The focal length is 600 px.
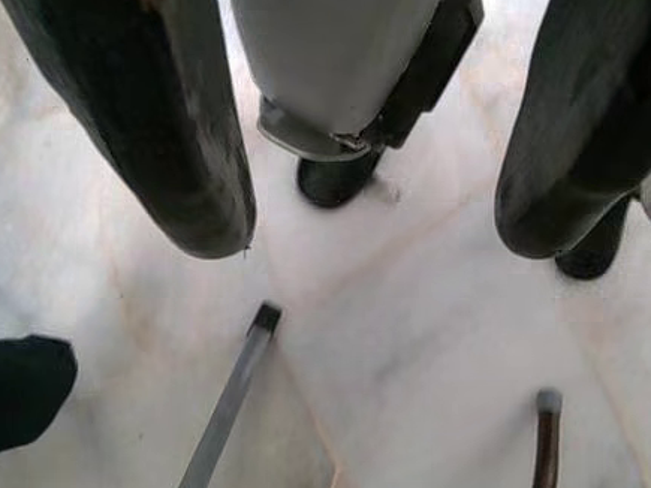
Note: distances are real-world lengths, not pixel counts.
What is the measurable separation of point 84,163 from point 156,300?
0.503 feet

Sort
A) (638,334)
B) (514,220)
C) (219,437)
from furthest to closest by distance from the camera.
(638,334), (219,437), (514,220)

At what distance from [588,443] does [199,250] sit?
61.3 cm

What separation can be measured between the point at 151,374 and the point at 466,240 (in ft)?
1.138

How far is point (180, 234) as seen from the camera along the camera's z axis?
0.301 feet

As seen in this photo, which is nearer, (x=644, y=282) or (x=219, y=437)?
(x=219, y=437)

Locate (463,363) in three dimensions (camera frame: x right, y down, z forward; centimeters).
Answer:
(14.1, 12.3, 60.3)

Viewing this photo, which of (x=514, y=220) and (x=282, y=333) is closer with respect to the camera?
(x=514, y=220)

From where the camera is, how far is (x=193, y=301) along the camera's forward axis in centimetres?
61.0

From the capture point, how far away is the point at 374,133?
27.8 centimetres

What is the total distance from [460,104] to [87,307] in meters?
0.428

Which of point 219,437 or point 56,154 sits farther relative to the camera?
point 56,154

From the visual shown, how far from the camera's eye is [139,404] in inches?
24.01

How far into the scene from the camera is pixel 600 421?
59.6cm

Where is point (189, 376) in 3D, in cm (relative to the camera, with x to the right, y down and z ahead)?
(-13.8, 13.5, 60.9)

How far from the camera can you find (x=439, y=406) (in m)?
0.603

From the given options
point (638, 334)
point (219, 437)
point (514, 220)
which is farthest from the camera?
point (638, 334)

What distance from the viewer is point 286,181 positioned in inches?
24.06

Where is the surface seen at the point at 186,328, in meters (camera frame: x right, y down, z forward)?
(-0.140, 0.086, 0.610)

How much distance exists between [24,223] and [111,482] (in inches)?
10.83

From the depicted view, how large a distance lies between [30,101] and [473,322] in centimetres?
49.6

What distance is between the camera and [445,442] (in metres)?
0.602

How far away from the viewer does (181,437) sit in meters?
0.608
